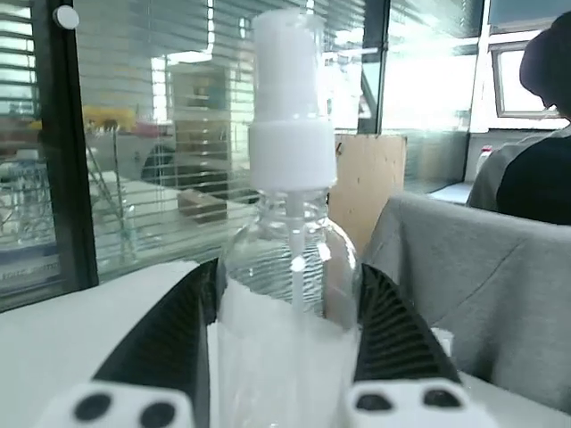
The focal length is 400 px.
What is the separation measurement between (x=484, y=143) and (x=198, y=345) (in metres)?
1.816

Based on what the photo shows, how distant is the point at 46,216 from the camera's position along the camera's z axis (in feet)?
2.170

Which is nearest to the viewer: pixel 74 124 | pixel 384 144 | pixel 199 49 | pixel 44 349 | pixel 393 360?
pixel 393 360

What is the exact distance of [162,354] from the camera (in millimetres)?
85

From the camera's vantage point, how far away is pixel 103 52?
70.2 centimetres

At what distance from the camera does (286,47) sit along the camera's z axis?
91mm

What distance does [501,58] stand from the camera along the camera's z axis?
5.232 feet

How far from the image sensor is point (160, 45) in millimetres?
774

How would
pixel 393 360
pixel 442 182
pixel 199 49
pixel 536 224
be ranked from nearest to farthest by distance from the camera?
1. pixel 393 360
2. pixel 536 224
3. pixel 199 49
4. pixel 442 182

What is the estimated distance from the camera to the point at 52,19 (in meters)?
0.625

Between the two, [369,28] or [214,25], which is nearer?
[214,25]

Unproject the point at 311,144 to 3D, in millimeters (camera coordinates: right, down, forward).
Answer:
(4, -17, 95)

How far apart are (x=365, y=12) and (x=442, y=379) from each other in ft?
4.321

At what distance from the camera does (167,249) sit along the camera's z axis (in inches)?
33.39

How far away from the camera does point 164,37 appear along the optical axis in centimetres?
77.8

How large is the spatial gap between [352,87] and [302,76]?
1217 millimetres

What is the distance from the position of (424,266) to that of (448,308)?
54mm

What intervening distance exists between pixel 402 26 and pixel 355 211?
0.660 metres

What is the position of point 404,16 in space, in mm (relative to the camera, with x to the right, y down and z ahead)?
(358, -641, 1307)

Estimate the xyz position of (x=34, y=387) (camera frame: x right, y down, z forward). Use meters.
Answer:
(-0.290, 0.193, 0.448)

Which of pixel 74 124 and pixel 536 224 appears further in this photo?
pixel 74 124

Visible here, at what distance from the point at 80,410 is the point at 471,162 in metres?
1.851

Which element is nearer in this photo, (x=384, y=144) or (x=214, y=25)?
(x=214, y=25)
